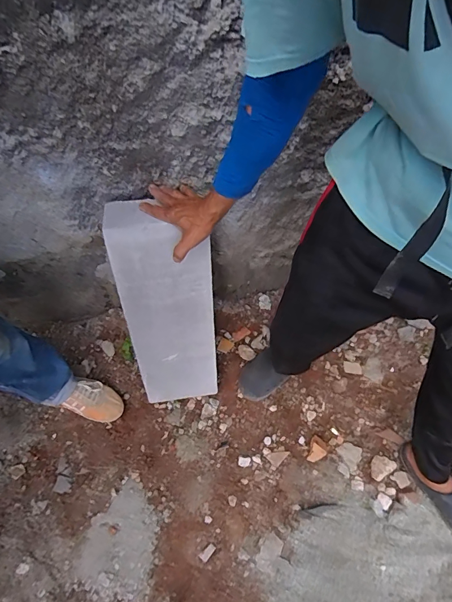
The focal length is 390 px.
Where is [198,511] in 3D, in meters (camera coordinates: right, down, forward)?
(-0.075, 0.564, 1.042)

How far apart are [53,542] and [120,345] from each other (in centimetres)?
54.4

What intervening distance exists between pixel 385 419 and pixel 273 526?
439mm

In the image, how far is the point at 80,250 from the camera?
944 millimetres

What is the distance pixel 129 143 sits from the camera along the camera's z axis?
70.0 centimetres

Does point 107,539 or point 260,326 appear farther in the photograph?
point 260,326

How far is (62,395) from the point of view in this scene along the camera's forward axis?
106.4cm

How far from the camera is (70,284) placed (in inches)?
41.92

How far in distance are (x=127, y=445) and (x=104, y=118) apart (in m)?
0.840

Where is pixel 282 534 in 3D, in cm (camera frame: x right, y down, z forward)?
(14.8, 60.9, 101.5)

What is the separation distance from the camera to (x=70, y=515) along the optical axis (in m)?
1.034

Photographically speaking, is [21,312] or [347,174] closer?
[347,174]

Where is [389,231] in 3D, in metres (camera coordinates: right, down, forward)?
(0.218, -0.092, 0.518)

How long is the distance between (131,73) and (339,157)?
34.0cm

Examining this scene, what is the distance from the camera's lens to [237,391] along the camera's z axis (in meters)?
1.152

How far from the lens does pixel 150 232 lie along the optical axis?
715mm

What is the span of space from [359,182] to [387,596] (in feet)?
3.270

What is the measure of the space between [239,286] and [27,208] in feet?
2.055

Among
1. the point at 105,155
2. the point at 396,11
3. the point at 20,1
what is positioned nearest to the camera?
the point at 396,11

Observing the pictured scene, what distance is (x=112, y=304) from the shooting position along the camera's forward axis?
1217 mm

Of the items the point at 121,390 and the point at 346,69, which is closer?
the point at 346,69

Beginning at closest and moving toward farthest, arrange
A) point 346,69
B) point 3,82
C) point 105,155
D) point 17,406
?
point 3,82 < point 346,69 < point 105,155 < point 17,406

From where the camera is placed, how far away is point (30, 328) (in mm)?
1228
